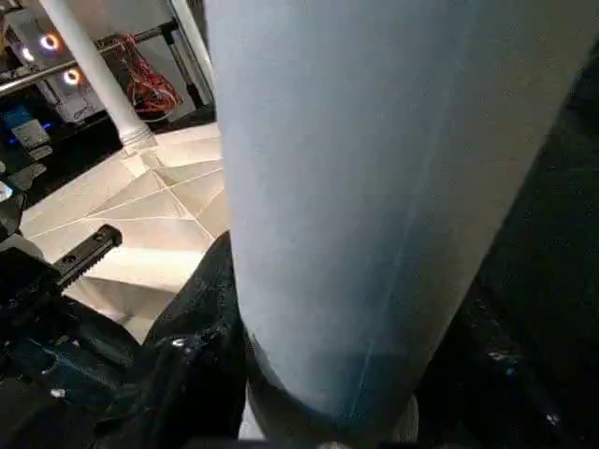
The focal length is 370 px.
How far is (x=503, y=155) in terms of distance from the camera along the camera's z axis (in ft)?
0.15

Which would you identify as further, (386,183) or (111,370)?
(111,370)

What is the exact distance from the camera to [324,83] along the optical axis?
0.04 metres

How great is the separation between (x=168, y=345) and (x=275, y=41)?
49mm

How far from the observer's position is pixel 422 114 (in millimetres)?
42

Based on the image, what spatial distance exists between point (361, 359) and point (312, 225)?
0.091 feet

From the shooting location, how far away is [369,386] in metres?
0.07

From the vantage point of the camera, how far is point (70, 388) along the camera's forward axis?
7.29 inches

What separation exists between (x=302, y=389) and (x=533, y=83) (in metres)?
0.06

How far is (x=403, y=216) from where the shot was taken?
0.159 ft

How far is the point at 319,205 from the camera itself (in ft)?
0.16

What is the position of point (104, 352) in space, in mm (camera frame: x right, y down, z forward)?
(-103, 68, 194)

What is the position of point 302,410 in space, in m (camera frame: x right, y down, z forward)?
(0.001, 0.037, 0.073)

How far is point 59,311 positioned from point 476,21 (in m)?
0.24

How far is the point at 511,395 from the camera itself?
6.1 centimetres

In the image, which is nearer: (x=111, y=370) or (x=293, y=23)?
(x=293, y=23)

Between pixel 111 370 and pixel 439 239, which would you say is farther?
pixel 111 370
